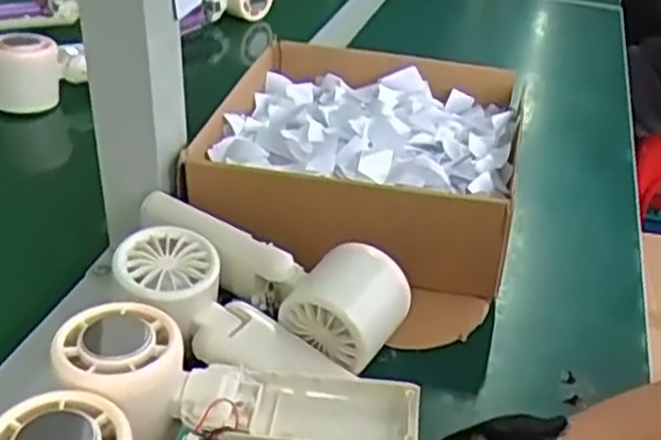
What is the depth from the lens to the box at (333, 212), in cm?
56.5
